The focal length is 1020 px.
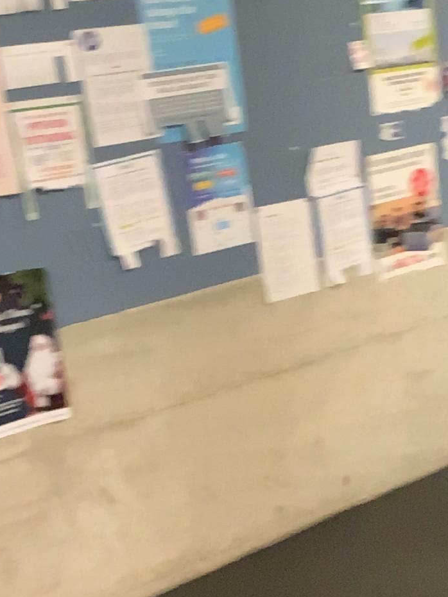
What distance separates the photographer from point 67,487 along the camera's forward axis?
9.19 feet

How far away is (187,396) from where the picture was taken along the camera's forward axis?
2.98 meters

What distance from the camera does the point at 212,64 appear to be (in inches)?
114

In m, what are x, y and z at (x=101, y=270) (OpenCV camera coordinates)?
(-0.33, -0.07, 2.79)

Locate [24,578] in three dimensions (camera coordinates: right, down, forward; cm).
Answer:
(-53, 75, 276)

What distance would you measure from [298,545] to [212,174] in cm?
117

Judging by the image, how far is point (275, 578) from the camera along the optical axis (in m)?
2.98

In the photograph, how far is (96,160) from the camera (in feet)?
9.01

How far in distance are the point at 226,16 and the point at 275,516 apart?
151 centimetres

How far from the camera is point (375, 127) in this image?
3241mm

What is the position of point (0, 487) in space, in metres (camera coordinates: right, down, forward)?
(-0.58, 0.49, 2.70)

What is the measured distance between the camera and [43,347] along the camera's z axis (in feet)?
8.91

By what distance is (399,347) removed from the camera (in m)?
3.40

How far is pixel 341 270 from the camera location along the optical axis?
323cm
